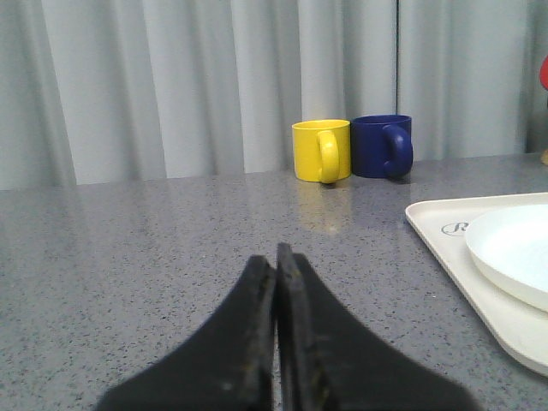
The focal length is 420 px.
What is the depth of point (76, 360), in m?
0.276
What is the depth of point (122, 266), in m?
0.405
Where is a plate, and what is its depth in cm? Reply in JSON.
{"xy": [507, 239], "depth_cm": 38.0}
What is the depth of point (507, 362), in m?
0.240
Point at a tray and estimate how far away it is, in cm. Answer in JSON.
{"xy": [518, 324], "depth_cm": 26.8}
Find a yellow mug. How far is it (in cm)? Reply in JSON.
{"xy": [320, 140], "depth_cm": 58.8}
